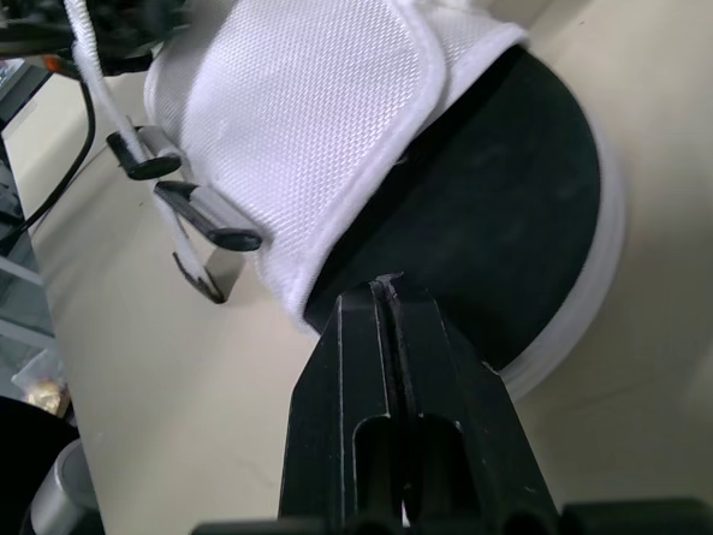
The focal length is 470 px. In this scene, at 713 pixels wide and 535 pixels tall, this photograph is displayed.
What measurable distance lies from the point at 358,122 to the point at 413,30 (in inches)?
1.08

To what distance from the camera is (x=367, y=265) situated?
11.6 centimetres

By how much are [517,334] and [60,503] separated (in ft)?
1.223

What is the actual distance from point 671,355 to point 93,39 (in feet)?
0.529

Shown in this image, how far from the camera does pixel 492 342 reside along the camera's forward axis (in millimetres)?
100

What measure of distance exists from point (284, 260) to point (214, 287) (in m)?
0.055

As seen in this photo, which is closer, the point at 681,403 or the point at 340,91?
the point at 681,403

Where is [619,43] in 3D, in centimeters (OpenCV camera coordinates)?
(7.1, -6.0, 12.5)

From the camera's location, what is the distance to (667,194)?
0.330ft

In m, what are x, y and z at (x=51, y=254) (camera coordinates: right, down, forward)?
(-0.170, -0.007, 0.256)

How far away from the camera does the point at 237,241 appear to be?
0.117 meters

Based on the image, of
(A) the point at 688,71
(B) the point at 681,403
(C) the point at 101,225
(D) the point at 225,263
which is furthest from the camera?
(C) the point at 101,225

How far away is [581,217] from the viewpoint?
102 millimetres

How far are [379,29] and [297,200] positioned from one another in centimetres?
4.9

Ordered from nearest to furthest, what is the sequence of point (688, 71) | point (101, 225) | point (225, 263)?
point (688, 71), point (225, 263), point (101, 225)

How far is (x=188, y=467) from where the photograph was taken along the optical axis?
135 mm

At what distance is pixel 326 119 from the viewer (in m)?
0.115

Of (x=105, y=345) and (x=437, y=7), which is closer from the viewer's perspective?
(x=437, y=7)

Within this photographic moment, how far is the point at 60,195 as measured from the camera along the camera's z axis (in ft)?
0.943

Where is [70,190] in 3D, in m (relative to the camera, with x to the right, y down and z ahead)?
(-0.176, -0.047, 0.284)

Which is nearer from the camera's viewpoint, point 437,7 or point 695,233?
point 695,233

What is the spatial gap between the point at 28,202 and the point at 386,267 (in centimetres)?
31.0

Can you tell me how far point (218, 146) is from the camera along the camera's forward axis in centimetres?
13.6
